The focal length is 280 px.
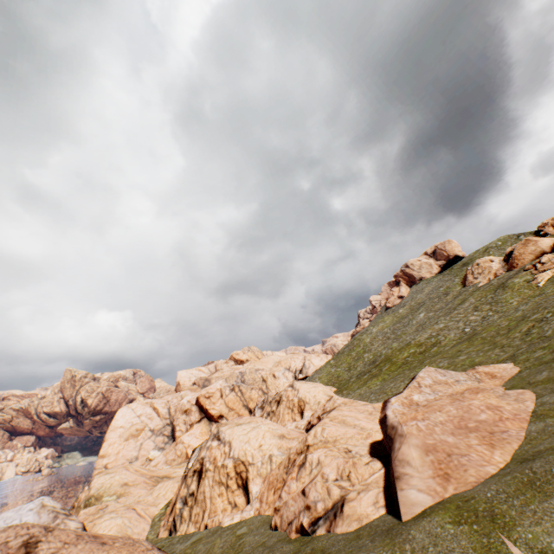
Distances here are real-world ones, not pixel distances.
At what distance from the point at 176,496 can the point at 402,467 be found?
22.8m

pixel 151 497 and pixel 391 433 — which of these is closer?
pixel 391 433

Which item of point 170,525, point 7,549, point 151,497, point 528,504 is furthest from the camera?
point 151,497

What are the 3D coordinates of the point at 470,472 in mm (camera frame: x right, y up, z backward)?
(5222, -5269, -7477)

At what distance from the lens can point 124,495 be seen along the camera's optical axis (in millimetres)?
32438

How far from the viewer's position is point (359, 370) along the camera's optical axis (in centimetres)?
6519

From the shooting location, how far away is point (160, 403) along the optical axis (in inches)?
3145

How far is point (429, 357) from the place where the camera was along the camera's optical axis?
38.7 meters

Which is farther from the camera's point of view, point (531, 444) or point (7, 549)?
point (7, 549)

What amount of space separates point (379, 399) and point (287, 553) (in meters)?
22.6

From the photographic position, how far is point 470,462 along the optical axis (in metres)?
8.00

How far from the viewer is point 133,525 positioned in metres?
22.7

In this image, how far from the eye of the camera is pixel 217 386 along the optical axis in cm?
7525

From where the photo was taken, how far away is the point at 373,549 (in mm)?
5957

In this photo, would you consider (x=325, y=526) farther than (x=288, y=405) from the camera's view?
No

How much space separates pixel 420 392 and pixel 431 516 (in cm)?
1062

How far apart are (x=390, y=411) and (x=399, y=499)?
5.80m

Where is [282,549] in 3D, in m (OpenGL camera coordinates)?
(0.21, -9.99, -10.16)

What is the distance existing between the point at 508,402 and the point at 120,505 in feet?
108

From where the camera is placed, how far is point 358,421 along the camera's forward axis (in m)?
19.1

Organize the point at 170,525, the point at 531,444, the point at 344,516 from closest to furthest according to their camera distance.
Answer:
the point at 531,444, the point at 344,516, the point at 170,525

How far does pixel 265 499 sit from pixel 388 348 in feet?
189

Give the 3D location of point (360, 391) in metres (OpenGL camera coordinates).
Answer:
(12.65, -17.36, -41.94)
